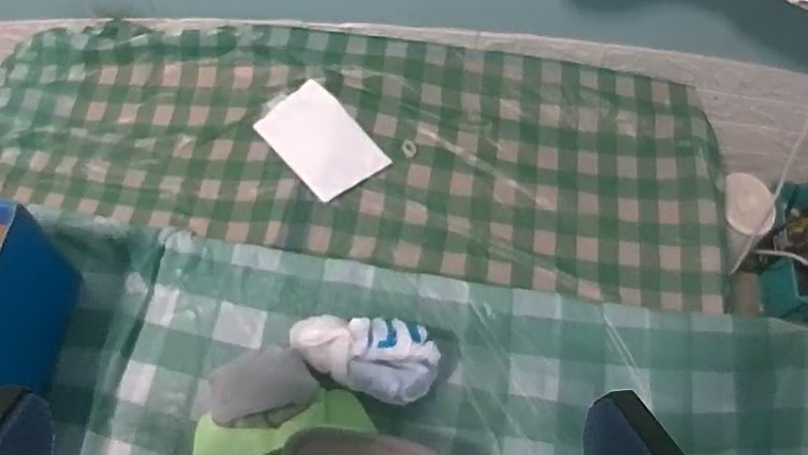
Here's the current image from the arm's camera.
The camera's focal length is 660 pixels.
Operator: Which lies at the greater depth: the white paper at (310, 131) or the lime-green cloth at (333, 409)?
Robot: The white paper
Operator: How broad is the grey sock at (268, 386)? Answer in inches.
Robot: About 2.7 in
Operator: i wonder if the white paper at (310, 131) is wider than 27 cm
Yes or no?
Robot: No
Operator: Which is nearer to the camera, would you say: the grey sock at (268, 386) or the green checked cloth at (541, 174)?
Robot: The grey sock
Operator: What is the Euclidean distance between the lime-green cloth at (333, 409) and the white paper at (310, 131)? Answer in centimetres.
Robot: About 57.3 cm
